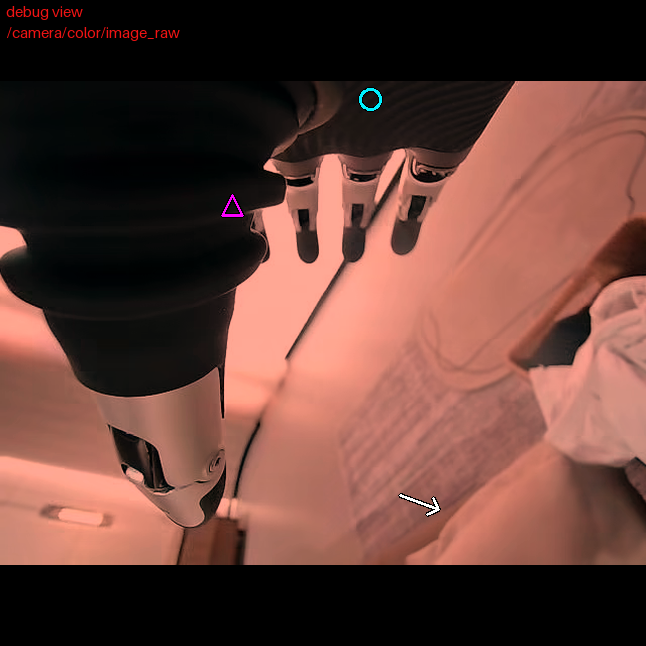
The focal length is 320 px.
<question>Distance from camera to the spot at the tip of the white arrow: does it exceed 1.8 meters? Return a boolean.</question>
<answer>False</answer>
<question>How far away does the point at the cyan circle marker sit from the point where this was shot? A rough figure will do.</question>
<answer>Approximately 0.07 meters</answer>
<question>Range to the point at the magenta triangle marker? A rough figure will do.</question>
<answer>Approximately 0.05 meters</answer>
